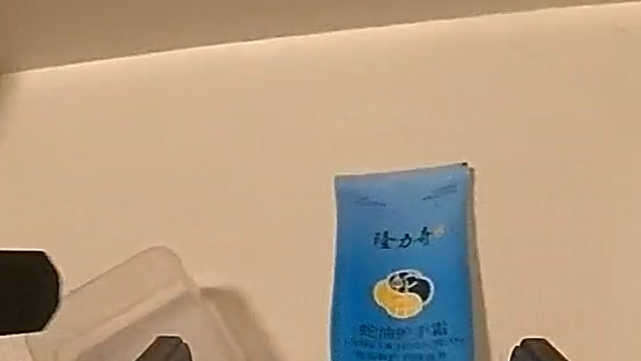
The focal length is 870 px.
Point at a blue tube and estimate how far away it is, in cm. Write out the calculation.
Pixel: (400, 338)
Edges: (331, 331), (472, 331)
Size in pixels = 472 − 331 = 141 px
Real size ≈ 4.3 cm
Distance = focal length × real size ÷ size in pixels = 870 × 4.3 ÷ 141 = 26.5 cm
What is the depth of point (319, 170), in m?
0.307
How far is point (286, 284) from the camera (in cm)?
28.1
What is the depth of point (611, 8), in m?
0.324
